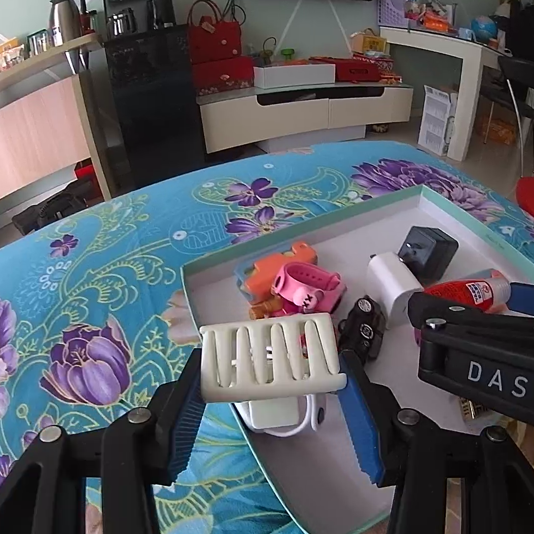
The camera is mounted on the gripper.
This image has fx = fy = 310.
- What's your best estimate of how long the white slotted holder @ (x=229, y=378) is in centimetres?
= 5.0
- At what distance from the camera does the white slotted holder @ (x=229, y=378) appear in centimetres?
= 10.2
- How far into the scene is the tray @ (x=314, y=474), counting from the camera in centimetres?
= 15.7
